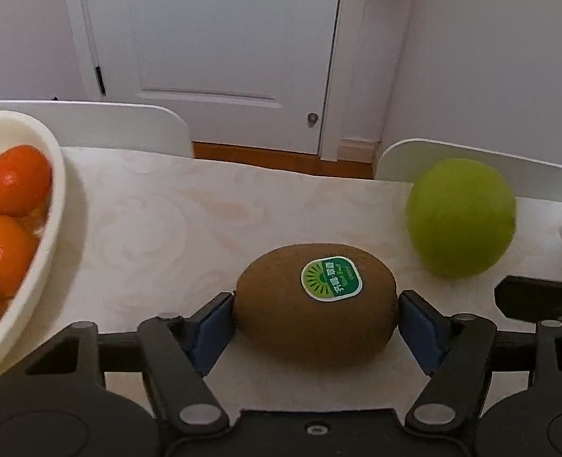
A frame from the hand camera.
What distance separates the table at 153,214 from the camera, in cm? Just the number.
20.1
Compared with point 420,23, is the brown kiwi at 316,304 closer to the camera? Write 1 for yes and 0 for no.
1
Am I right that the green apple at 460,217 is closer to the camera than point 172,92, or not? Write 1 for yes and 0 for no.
1
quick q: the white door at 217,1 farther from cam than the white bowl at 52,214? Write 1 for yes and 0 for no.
1
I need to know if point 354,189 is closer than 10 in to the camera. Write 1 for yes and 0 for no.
1
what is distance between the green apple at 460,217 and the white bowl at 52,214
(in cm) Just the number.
17.9
